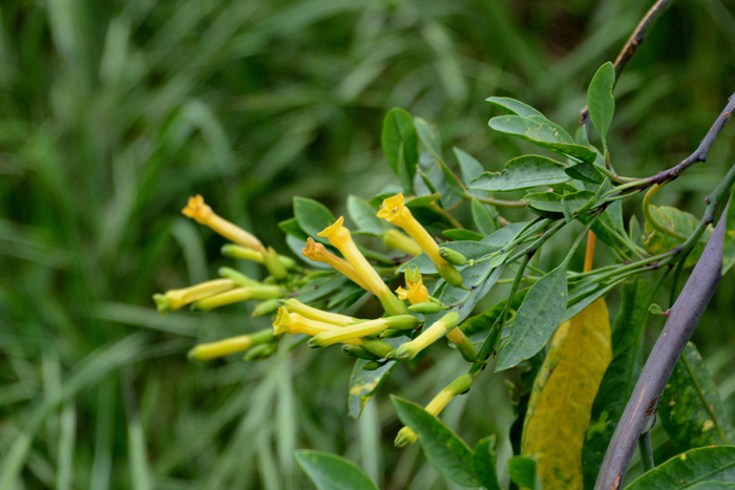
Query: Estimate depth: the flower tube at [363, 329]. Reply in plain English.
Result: Depth: 217 mm.
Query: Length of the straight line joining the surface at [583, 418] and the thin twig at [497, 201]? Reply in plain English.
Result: Looks like 83 mm.
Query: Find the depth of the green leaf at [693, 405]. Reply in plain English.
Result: Maybe 263 mm.
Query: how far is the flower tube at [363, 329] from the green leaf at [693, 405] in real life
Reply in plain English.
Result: ~127 mm
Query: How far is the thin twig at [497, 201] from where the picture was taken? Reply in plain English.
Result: Estimated at 282 mm.
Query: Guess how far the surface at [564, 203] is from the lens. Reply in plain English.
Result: Maybe 216 mm.
